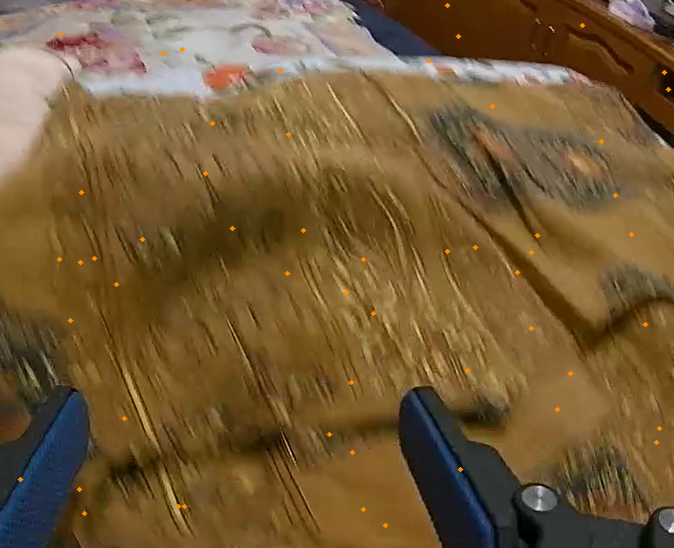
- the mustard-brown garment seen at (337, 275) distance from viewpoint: 20.7 cm
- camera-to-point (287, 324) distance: 18.6 cm
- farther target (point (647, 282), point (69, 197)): point (647, 282)
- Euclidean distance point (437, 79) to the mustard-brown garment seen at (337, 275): 20.3 cm
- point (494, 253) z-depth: 24.1 cm
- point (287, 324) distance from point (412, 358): 5.0 cm
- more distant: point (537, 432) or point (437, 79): point (437, 79)
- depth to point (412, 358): 19.3 cm
